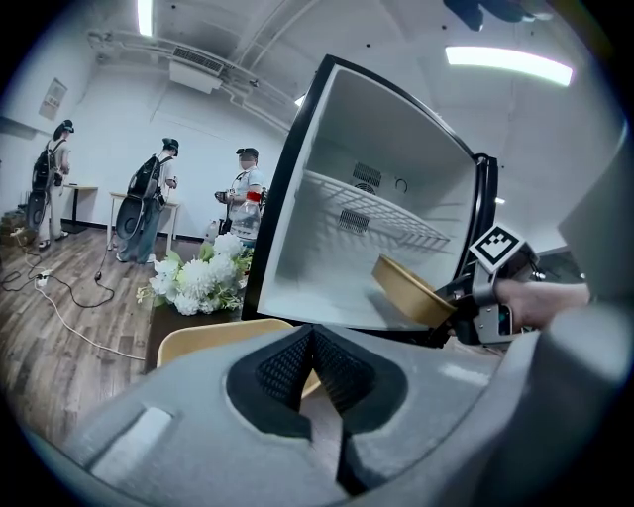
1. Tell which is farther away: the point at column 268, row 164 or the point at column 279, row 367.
the point at column 268, row 164
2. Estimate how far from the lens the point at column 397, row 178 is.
0.413m
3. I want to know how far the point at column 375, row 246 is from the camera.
0.449m
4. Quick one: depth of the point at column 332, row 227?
0.416m
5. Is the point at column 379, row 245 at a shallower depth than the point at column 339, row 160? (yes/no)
no
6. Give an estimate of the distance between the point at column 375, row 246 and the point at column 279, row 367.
0.446m
